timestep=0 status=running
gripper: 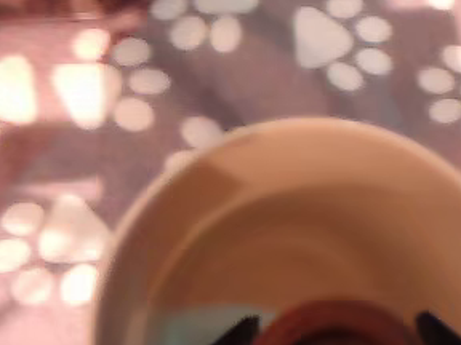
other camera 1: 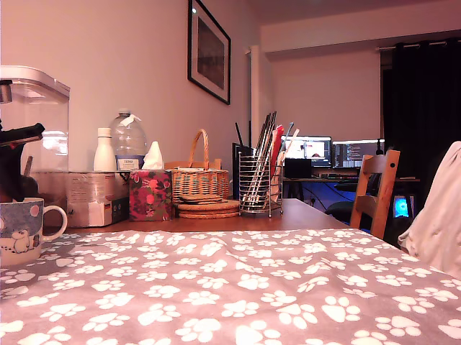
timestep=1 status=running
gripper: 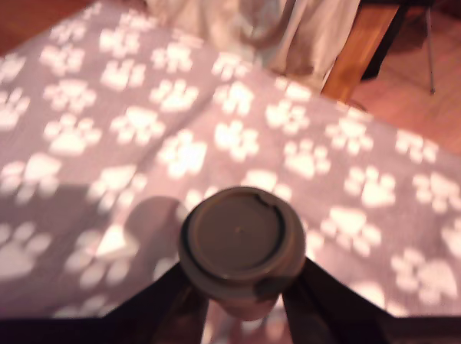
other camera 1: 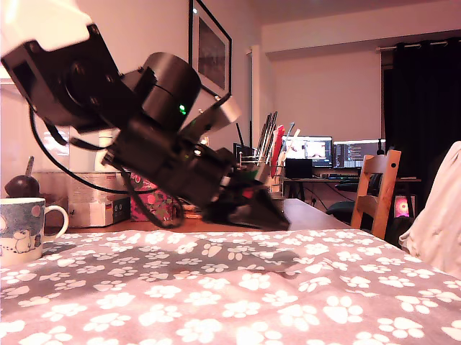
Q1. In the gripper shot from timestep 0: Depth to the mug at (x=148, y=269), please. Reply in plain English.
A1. The distance between the camera and the mug at (x=148, y=269) comes out to 6.2 inches.

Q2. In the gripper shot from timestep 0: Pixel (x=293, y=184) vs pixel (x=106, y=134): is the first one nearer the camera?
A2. yes

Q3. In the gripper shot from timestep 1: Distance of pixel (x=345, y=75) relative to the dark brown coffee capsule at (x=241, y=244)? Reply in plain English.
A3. Between the dark brown coffee capsule at (x=241, y=244) and pixel (x=345, y=75), the distance is 14.3 inches.

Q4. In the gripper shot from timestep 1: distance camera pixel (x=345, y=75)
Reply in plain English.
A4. The depth of pixel (x=345, y=75) is 15.7 inches.

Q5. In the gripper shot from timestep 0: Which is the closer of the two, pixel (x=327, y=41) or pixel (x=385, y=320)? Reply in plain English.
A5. Checking pixel (x=327, y=41) against pixel (x=385, y=320), the one with less depth is pixel (x=385, y=320).

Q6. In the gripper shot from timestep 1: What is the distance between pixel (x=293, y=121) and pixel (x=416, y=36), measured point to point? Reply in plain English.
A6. A straight line from pixel (x=293, y=121) to pixel (x=416, y=36) would be 80.4 inches long.

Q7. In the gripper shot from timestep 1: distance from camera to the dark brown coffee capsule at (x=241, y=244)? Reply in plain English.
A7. The dark brown coffee capsule at (x=241, y=244) appears at a camera distance of 3.4 inches.

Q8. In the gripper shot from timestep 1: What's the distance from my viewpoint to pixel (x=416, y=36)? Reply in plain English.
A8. The range from the camera to pixel (x=416, y=36) is 75.1 inches.

